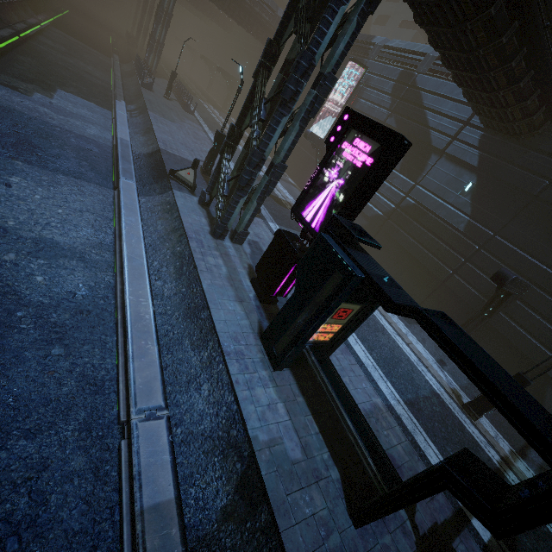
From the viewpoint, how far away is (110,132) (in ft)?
54.1

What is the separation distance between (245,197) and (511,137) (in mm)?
14786

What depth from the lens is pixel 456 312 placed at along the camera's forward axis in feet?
52.5

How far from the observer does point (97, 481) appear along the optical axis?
4695 mm

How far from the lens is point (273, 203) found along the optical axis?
19.2m

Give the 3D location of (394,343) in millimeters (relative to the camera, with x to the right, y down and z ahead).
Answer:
(5257, 3001, 12234)

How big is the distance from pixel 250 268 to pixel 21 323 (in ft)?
21.7

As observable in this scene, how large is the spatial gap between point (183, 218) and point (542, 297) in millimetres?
16810

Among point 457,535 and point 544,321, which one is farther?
point 544,321

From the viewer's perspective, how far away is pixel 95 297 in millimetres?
7379

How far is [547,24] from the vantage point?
380 inches

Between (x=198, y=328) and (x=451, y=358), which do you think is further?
(x=198, y=328)

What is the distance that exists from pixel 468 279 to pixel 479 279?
530 mm

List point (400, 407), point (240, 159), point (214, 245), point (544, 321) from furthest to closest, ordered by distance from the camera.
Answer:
point (544, 321), point (240, 159), point (214, 245), point (400, 407)

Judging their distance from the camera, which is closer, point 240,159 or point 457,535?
point 457,535

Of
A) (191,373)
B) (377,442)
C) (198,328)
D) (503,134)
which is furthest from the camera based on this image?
(503,134)

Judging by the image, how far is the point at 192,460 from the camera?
18.0 feet

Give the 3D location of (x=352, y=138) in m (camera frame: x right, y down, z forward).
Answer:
(2.05, -3.69, 7.40)

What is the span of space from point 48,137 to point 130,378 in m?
12.9

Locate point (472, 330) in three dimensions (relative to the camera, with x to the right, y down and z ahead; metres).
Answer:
(10.58, 2.95, 14.88)

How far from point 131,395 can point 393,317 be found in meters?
12.9

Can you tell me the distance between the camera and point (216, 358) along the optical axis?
6855mm

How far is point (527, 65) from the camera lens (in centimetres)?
1094
